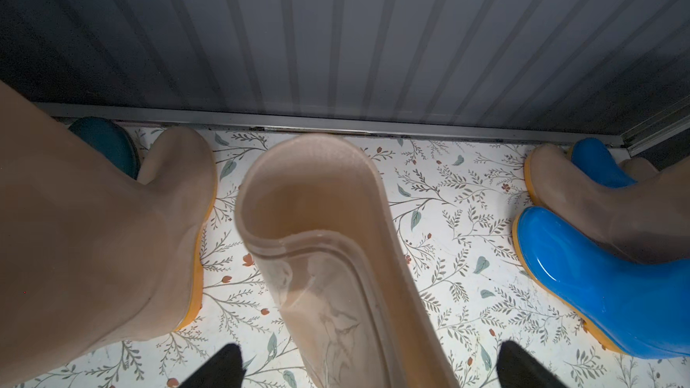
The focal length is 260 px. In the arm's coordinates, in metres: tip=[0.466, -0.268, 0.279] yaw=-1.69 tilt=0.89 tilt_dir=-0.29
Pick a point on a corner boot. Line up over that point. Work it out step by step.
Corner boot: at (98, 267)
Spot straight below the gripper: (327, 333)
Gap right in the picture ≈ -0.171 m
Gap up in the picture ≈ 0.045 m
Picture right, in the arm's axes = (cos(yaw), sin(yaw)) = (cos(-1.69), sin(-1.69)) = (-0.119, -0.993)
Picture up, in the arm's axes = (-sin(yaw), cos(yaw)) = (0.993, -0.119)
Move = gap right × picture right + gap up × picture up = -0.171 × (-0.119, -0.993) + 0.045 × (0.993, -0.119) = (0.065, 0.164) m
Goal = tip + move = (0.466, -0.268) + (0.065, 0.164) = (0.531, -0.104) m
Distance to move = √(0.065² + 0.164²) = 0.176 m
Lined up before the move (within 0.02 m)? 0.176 ≥ 0.02, so no
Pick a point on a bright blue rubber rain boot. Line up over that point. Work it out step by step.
Bright blue rubber rain boot: at (661, 311)
Spot straight below the gripper: (327, 333)
Gap right in the picture ≈ 0.355 m
Gap up in the picture ≈ 0.018 m
Picture right, in the arm's axes = (cos(yaw), sin(yaw)) = (cos(-1.69), sin(-1.69)) = (-0.119, -0.993)
Picture up, in the arm's axes = (-sin(yaw), cos(yaw)) = (0.993, -0.119)
Move = gap right × picture right + gap up × picture up = 0.355 × (-0.119, -0.993) + 0.018 × (0.993, -0.119) = (-0.024, -0.355) m
Goal = tip + move = (0.466, -0.268) + (-0.024, -0.355) = (0.442, -0.623) m
Distance to move = √((-0.024)² + (-0.355)²) = 0.356 m
Lined up before the move (within 0.02 m)? 0.356 ≥ 0.02, so no
